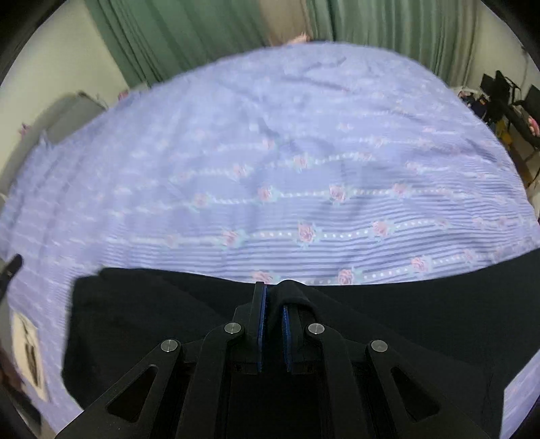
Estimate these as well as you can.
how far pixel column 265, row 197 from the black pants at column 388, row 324 166 mm
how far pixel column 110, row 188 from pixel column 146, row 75 1585 mm
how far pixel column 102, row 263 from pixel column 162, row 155 196 mm
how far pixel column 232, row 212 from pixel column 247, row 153 90 mm
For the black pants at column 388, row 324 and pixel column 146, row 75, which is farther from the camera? pixel column 146, row 75
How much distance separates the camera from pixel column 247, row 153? 256 mm
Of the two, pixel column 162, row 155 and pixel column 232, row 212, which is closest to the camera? pixel column 232, row 212
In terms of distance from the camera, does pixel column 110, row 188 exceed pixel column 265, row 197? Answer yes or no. yes
